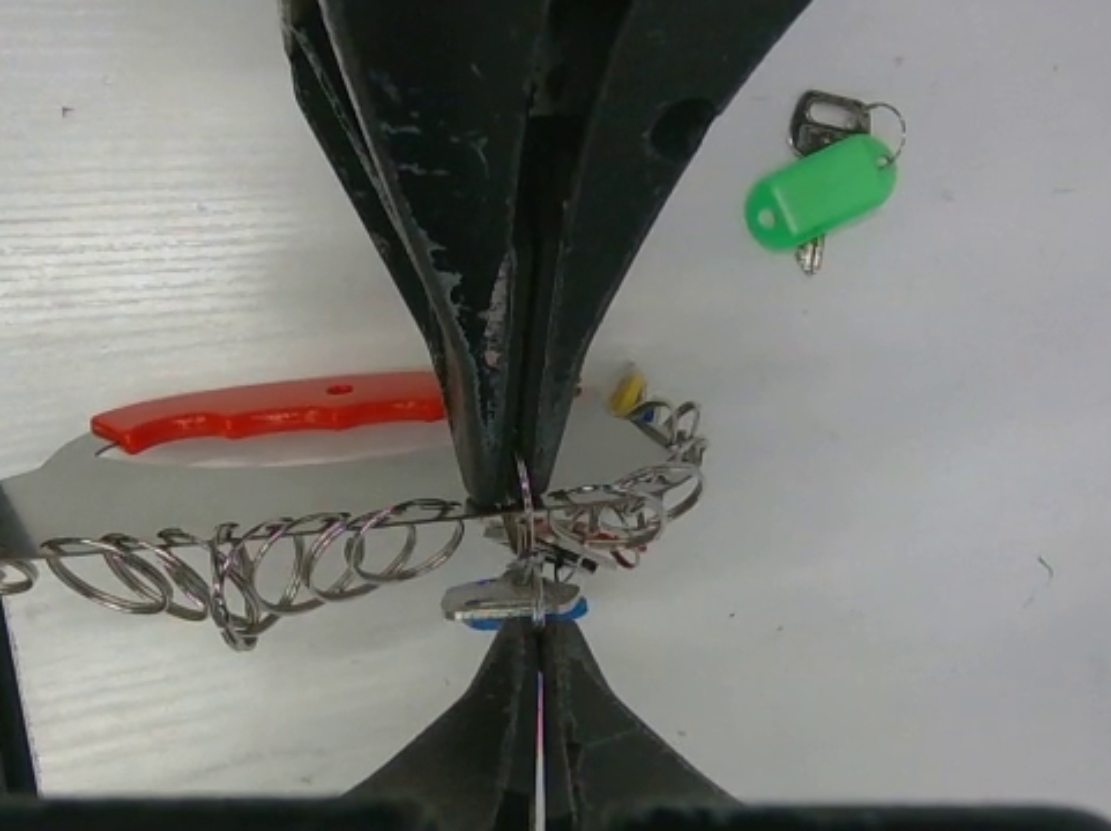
Side to side, the width of the green oblong plastic tag at pixel (x=839, y=183) is about two centimetres.
In real life, the green oblong plastic tag at pixel (x=839, y=183) is about five centimetres long.
